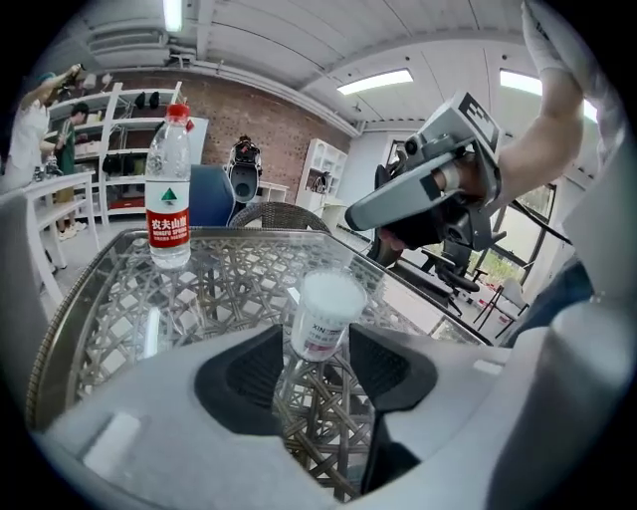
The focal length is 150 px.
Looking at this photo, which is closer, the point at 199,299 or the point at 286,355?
the point at 286,355

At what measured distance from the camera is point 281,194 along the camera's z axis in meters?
2.691

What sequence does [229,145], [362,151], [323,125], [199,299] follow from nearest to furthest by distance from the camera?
[199,299] < [229,145] < [323,125] < [362,151]

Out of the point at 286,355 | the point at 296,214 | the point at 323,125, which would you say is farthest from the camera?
the point at 323,125

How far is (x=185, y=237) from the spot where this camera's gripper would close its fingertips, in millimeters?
230

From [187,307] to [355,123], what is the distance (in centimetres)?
460.2

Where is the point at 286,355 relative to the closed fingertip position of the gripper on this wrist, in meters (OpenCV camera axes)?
(-0.041, 0.062, 0.034)

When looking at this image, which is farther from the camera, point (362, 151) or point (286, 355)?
point (362, 151)

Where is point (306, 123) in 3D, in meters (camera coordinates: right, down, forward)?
(-0.212, -2.780, 2.624)

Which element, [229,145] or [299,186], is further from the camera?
[299,186]

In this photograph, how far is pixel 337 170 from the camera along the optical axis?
11.208 feet

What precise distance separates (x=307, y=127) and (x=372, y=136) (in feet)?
5.292

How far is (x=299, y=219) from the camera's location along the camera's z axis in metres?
0.902

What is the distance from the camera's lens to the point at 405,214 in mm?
96

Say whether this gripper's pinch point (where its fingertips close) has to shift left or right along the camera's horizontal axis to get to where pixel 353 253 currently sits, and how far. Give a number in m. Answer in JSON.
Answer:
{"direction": "right", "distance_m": 0.112}

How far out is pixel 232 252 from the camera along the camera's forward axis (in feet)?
0.946

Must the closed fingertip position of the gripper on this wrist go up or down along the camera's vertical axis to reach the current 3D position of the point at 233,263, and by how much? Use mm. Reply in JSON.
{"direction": "up", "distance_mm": 30}

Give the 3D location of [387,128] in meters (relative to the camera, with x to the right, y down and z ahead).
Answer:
(1.595, -2.724, 2.559)

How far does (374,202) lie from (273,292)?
196mm

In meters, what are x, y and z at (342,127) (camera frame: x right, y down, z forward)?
(0.640, -2.952, 2.891)

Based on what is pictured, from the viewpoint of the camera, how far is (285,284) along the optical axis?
25.3 cm

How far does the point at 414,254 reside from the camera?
2.777 metres

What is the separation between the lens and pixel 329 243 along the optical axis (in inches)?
19.20

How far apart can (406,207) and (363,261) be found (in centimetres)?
34.5

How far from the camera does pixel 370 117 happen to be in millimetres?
2605

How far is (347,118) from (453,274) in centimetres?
404.9

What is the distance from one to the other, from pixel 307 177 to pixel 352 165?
4.521ft
